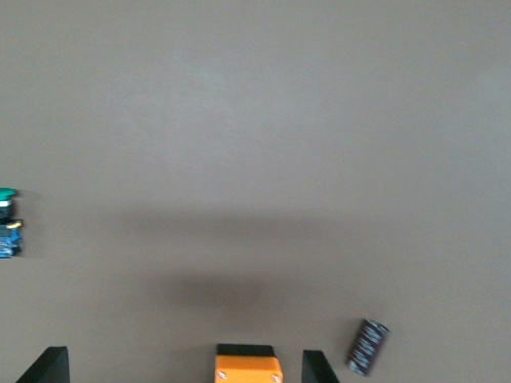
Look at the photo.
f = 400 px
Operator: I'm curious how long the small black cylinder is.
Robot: Roughly 6.6 cm
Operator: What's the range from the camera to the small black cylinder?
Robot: Roughly 47.1 cm
